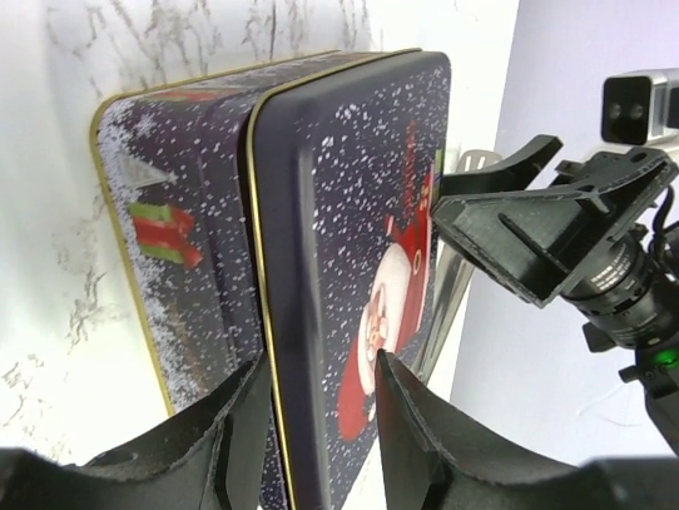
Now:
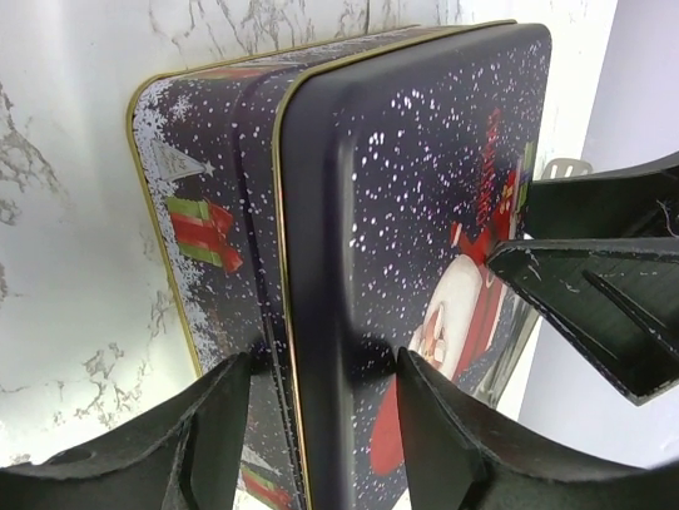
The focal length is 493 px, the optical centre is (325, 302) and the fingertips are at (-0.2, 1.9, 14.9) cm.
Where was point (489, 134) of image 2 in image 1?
[408, 142]
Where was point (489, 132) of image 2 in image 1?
[408, 139]
